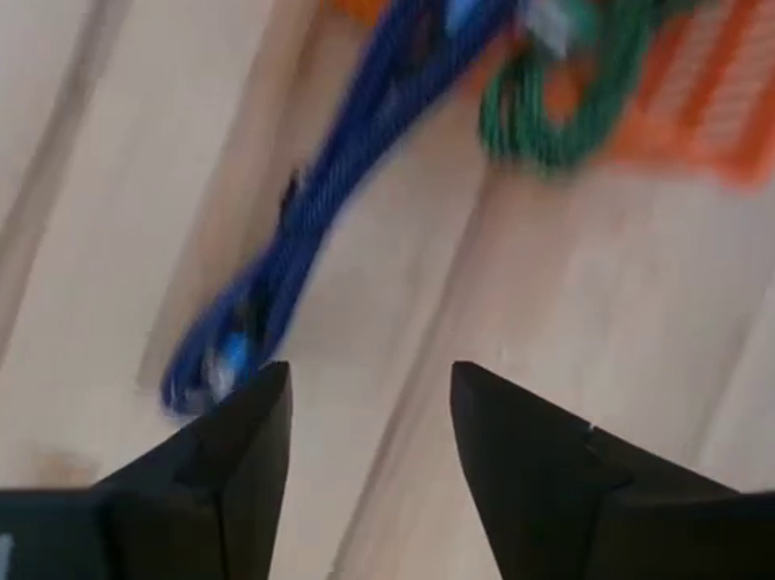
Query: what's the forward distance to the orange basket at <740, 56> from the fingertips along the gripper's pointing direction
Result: around 91 mm
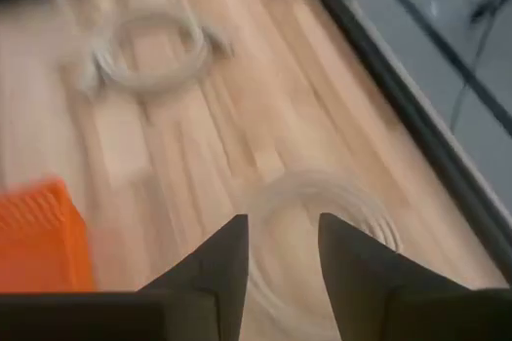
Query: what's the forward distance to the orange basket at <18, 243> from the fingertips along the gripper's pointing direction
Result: around 135 mm
